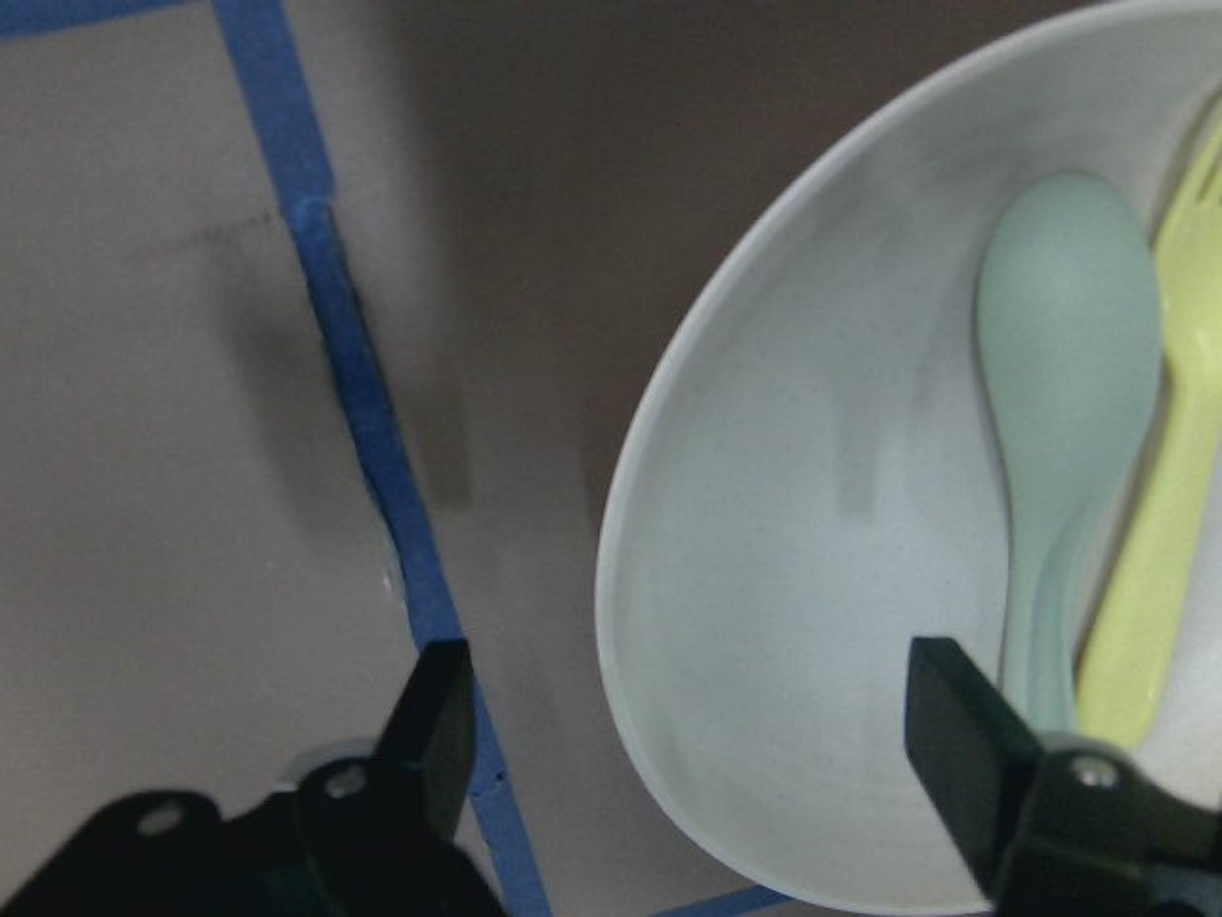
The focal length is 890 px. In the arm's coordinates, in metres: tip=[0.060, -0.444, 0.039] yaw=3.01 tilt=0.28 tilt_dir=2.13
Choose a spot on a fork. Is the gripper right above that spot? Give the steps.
Fork: at (1127, 658)
Going straight down, the gripper lands at: (658, 583)
Error right in the image: about 0.109 m
Error up in the image: about -0.029 m
Image right, in the arm's axes = (cos(yaw), sin(yaw)) = (cos(3.01), sin(3.01)) = (-0.991, 0.131)
Image up, in the arm's axes = (-sin(yaw), cos(yaw)) = (-0.131, -0.991)
Move = error right * image right + error up * image up = 0.109 * (-0.991, 0.131) + (-0.029) * (-0.131, -0.991) = (-0.104, 0.043) m
Goal = tip + move = (0.060, -0.444) + (-0.104, 0.043) = (-0.044, -0.401) m
Distance to move = sqrt((-0.104)^2 + 0.043^2) = 0.113 m
Lined up (within 0.02 m)? 0.113 >= 0.02, so no
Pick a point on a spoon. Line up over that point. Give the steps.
Spoon: at (1066, 295)
Going straight down, the gripper lands at: (658, 583)
Error right in the image: about 0.078 m
Error up in the image: about 0.058 m
Image right, in the arm's axes = (cos(yaw), sin(yaw)) = (cos(3.01), sin(3.01)) = (-0.991, 0.131)
Image up, in the arm's axes = (-sin(yaw), cos(yaw)) = (-0.131, -0.991)
Move = error right * image right + error up * image up = 0.078 * (-0.991, 0.131) + 0.058 * (-0.131, -0.991) = (-0.085, -0.047) m
Goal = tip + move = (0.060, -0.444) + (-0.085, -0.047) = (-0.025, -0.491) m
Distance to move = sqrt((-0.085)^2 + (-0.047)^2) = 0.097 m
Lined up to begin with (within 0.02 m)? 0.097 >= 0.02, so no
